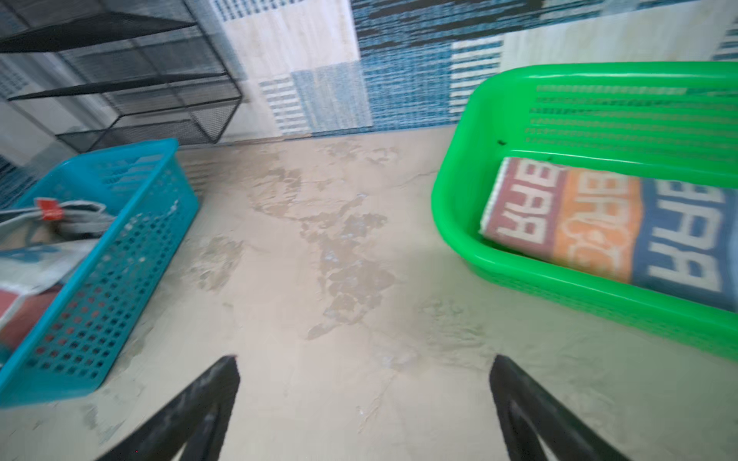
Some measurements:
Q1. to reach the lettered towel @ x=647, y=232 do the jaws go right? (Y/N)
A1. Y

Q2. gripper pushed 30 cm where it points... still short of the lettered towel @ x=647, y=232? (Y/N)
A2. N

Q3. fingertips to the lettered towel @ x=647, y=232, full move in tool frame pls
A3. 26.7 cm right, 2.7 cm down and 15.1 cm forward

